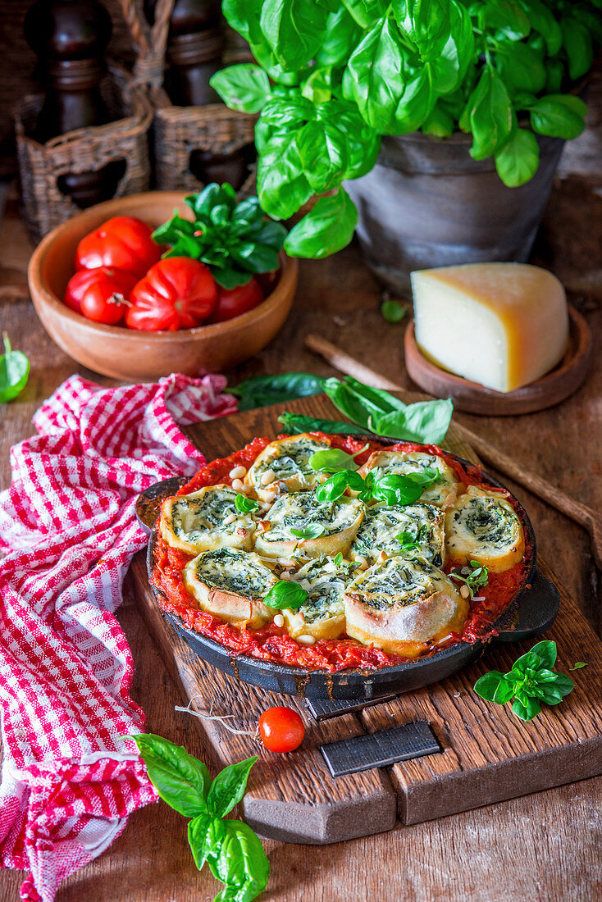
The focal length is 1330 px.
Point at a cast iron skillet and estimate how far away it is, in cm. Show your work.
Pixel: (364, 681)
Opposite edges: (165, 616), (544, 630)
Size in the image = √((544 - 165)² + (630 - 616)²) = 379 px
Real size ≈ 23.7 cm
Distance = focal length × real size / size in the image = 1330 × 23.7 / 379 = 83.2 cm
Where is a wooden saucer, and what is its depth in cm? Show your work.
Pixel: (514, 398)
Opposite edges: (417, 384), (589, 370)
Size in the image = √((589 - 417)² + (384 - 370)²) = 173 px
Real size ≈ 14.2 cm
Distance = focal length × real size / size in the image = 1330 × 14.2 / 173 = 109.2 cm
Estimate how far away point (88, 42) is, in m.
1.159
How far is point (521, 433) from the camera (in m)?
1.082
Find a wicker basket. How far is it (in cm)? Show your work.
Pixel: (82, 152)
Opposite edges: (23, 200), (147, 99)
Size in the image = √((147 - 23)² + (200 - 99)²) = 160 px
Real size ≈ 14.5 cm
Distance = focal length × real size / size in the image = 1330 × 14.5 / 160 = 120.5 cm
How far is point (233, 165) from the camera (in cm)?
124.8
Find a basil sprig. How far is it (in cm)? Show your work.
Pixel: (352, 405)
Opposite edges: (231, 389), (448, 425)
Size in the image = √((448 - 231)² + (425 - 389)²) = 220 px
Real size ≈ 17.2 cm
Distance = focal length × real size / size in the image = 1330 × 17.2 / 220 = 104.0 cm
